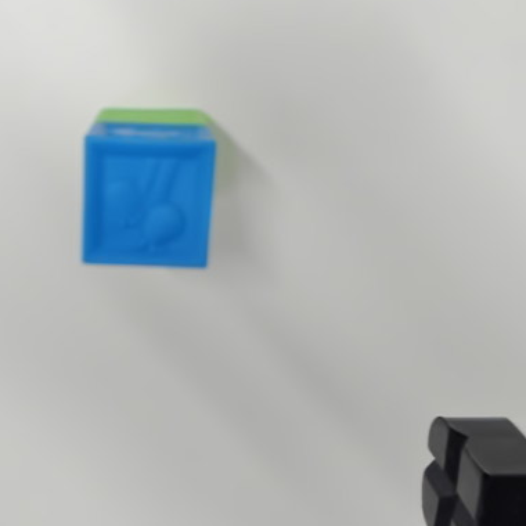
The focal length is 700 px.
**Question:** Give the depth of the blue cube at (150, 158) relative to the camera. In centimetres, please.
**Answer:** 28.4 centimetres.

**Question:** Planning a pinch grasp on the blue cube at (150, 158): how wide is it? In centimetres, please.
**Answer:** 5.3 centimetres.

